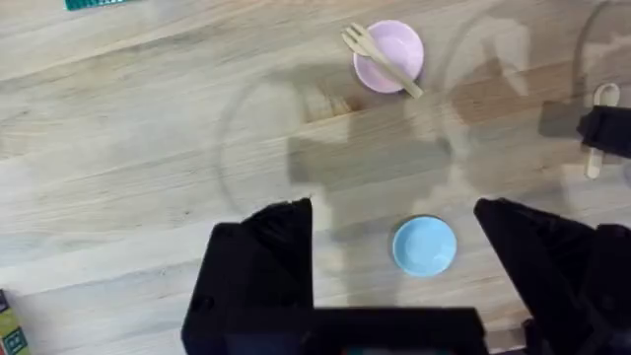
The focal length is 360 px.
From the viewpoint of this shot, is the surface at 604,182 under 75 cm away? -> yes
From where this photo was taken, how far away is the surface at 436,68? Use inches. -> about 16.5 in
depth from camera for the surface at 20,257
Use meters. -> about 0.484 m
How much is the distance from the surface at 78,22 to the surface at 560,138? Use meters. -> about 0.591 m
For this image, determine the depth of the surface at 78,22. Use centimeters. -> about 42.5 cm
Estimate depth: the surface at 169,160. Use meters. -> about 0.452 m
